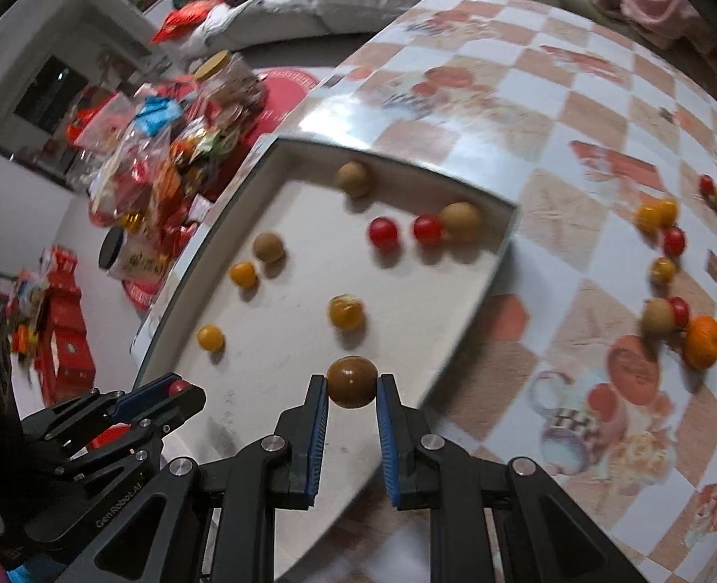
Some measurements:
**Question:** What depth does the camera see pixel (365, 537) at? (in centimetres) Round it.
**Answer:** 16

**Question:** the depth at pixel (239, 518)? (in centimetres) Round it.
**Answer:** 4

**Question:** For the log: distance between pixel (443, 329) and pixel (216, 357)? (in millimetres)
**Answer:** 178

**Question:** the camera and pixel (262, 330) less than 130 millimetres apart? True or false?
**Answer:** False.

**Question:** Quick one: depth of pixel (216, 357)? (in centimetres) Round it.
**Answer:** 23

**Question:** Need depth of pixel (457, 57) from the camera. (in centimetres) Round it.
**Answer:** 25

